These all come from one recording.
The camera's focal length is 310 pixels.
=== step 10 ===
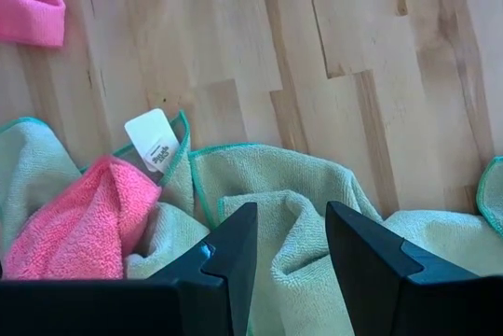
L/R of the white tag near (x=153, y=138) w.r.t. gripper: left
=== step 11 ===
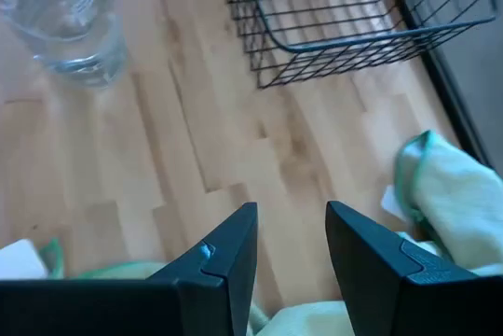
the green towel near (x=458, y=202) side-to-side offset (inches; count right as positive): 7.8
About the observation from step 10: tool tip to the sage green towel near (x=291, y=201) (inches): 6.3
